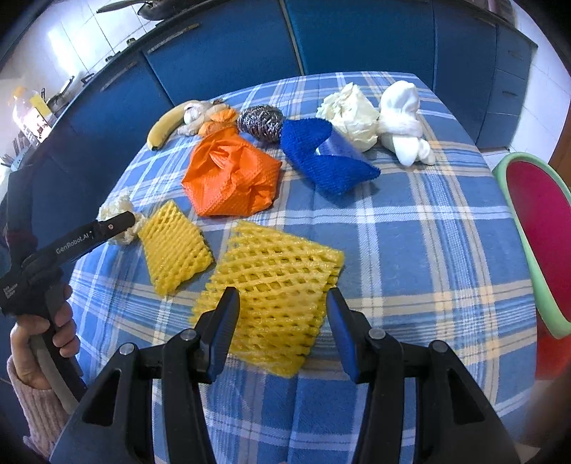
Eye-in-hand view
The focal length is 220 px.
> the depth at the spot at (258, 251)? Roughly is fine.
14 cm
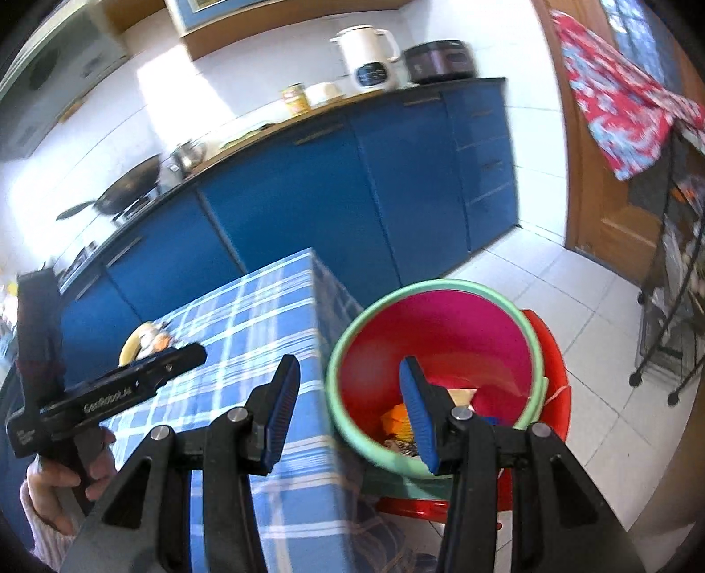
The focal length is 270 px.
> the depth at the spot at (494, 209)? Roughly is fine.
110 cm
